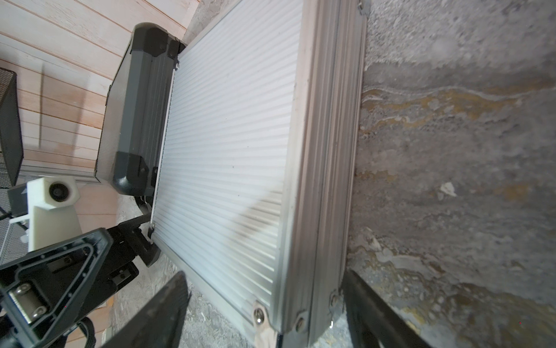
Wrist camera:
**Question:** camera to pixel (277, 303) distance pls
Give it in mm. Number only.
**Answer:** 88

**Question:** camera to pixel (434, 271) distance pls
Give it in mm. Number only.
**Answer:** 98

**Question:** camera to pixel (201, 243) distance pls
Give it in mm. Number only.
**Answer:** 143

**Question:** camera to pixel (39, 61) distance pls
Give it in mm. Number only.
**Answer:** 443

**Question:** camera to pixel (55, 208) distance pls
Give it in mm. Number only.
**Answer:** 207

**Question:** camera to pixel (426, 229) distance pls
Give it in mm. Number only.
**Answer:** 102

**Question:** Give me the depth of pixel (112, 310). Give it in mm. Number only.
**Answer:** 626

